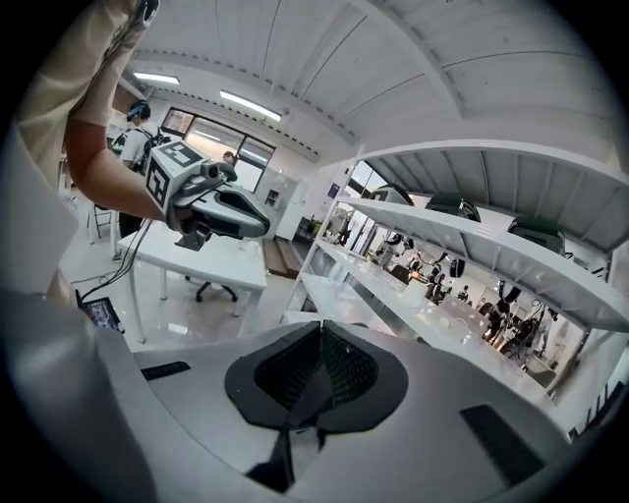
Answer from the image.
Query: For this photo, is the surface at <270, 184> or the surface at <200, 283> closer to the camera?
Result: surface at <200, 283>
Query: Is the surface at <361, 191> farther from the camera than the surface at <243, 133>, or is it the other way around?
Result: surface at <361, 191>
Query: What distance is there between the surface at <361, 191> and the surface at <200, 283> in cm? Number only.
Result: 554
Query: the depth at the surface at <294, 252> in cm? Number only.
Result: 363
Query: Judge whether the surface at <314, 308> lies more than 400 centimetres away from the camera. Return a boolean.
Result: false
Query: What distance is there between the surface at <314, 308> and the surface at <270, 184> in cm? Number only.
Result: 333
